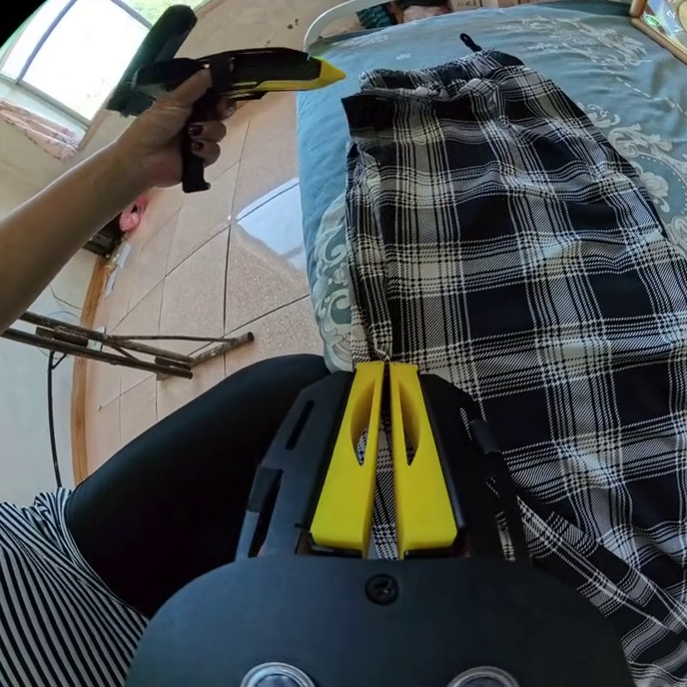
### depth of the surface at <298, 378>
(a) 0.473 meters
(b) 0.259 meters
(b)

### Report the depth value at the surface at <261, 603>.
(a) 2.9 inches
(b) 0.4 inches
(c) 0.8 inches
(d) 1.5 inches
(d)

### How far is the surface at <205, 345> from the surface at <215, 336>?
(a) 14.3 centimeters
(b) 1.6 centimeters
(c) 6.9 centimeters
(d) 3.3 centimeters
(c)

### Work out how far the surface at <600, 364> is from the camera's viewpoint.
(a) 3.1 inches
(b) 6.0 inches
(b)

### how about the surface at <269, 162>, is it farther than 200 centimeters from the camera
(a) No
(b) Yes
(a)

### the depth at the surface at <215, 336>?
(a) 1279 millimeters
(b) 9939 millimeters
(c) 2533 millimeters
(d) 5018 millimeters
(a)

